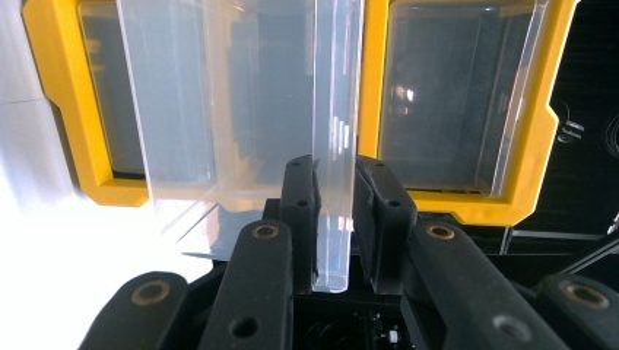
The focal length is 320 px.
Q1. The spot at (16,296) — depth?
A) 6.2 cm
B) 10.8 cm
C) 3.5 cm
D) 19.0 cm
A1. D)

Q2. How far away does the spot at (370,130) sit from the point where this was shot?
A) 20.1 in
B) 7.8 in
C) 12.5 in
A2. B)

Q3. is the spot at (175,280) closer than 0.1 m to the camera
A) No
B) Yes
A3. B)

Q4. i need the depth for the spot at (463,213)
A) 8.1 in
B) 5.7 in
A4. A)

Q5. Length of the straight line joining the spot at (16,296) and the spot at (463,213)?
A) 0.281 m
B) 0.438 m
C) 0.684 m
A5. A)

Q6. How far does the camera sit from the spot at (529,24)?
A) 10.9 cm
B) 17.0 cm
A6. B)

